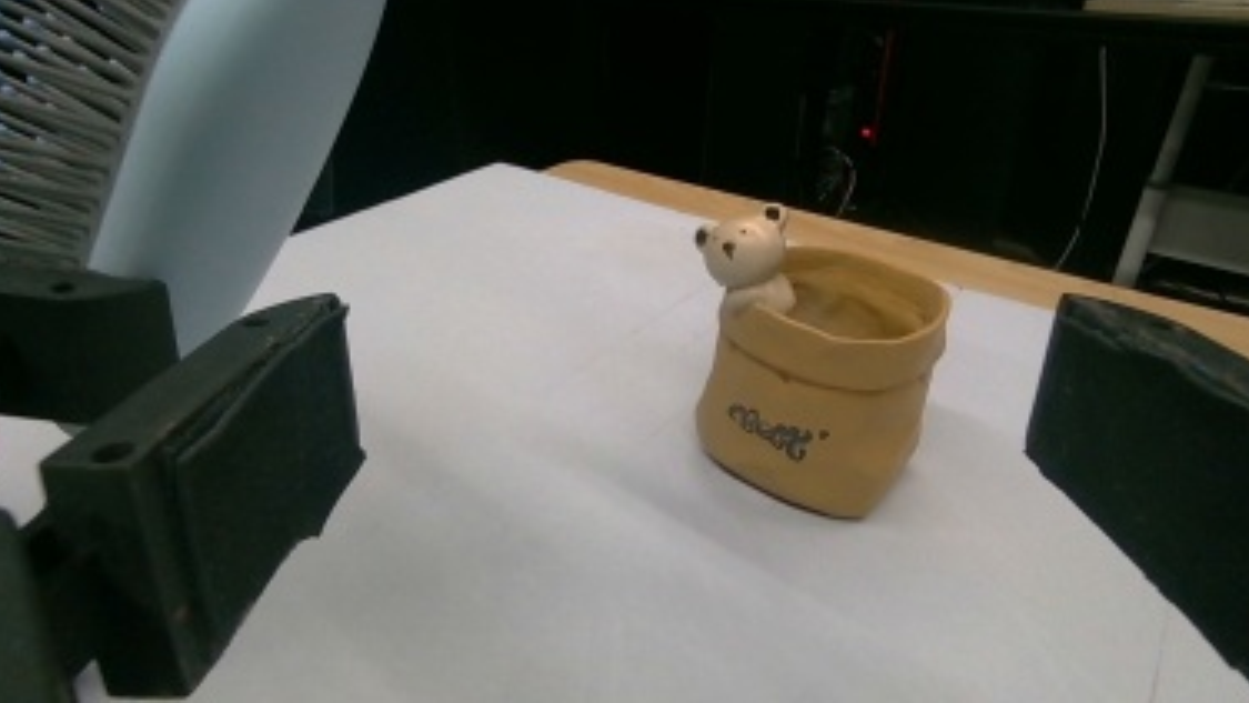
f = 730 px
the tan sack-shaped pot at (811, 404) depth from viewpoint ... 9.5 in
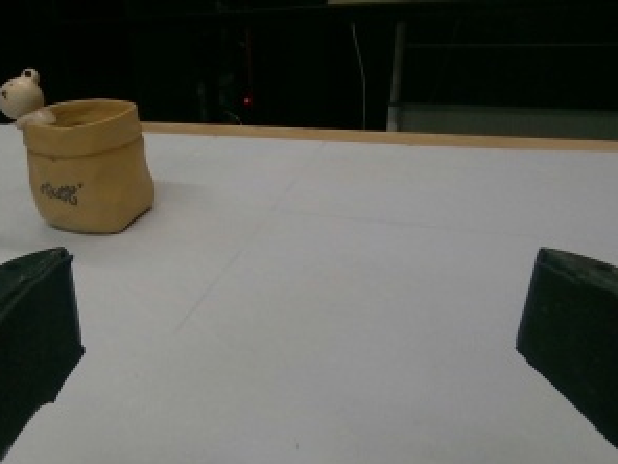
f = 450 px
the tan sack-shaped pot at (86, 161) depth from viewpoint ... 11.3 in
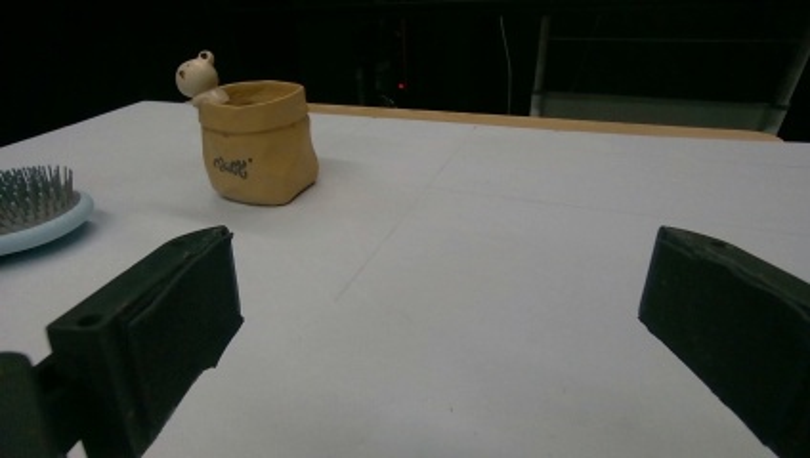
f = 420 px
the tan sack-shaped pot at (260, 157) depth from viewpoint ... 11.3 in
